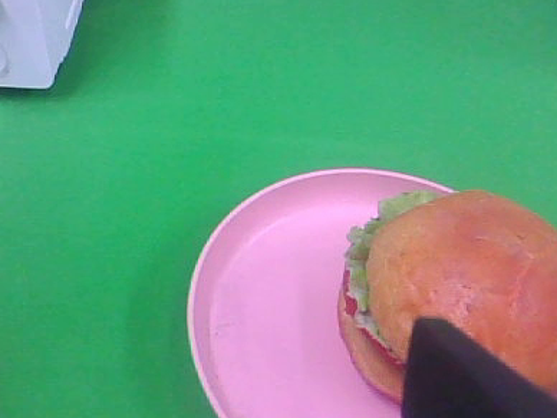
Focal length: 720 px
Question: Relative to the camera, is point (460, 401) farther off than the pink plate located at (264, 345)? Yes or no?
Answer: no

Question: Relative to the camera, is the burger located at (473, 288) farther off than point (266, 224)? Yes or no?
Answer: no

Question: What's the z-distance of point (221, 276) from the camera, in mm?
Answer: ~414 millimeters

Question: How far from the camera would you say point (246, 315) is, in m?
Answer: ~0.404 meters

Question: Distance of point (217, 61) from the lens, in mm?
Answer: ~563 millimeters

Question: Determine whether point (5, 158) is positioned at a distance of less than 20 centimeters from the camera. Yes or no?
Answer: no

